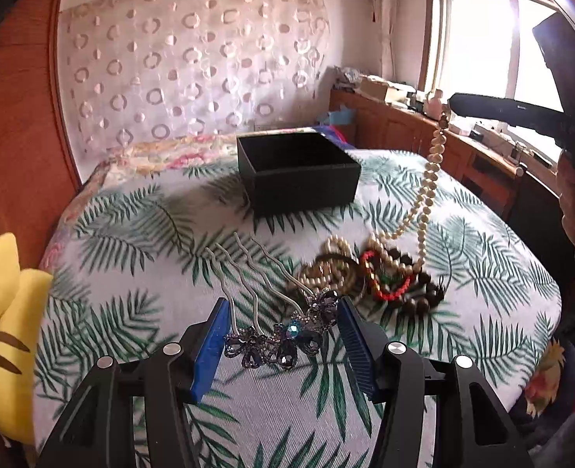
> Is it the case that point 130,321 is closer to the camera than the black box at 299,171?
Yes
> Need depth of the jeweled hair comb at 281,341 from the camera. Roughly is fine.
10cm
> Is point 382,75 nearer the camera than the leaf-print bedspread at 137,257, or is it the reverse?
The leaf-print bedspread at 137,257
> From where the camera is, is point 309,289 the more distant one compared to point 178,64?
No
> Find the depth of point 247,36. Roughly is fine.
144cm
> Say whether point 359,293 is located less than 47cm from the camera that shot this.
Yes
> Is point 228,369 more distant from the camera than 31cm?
No
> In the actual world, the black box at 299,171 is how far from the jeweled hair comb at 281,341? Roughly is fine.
18cm
